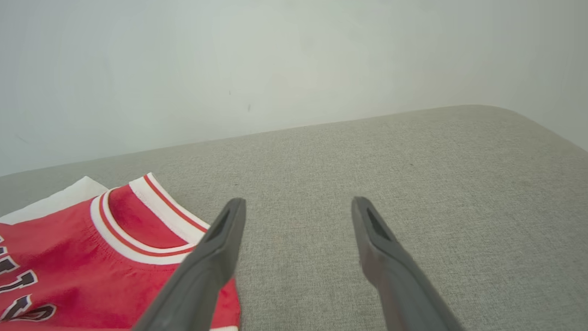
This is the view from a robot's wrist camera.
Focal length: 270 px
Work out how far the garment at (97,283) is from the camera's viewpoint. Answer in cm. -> 19.0
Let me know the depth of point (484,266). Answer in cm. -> 16.7
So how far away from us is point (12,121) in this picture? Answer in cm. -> 59.4
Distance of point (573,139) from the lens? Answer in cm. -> 55.2
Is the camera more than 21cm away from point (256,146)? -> Yep
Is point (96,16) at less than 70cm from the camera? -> Yep
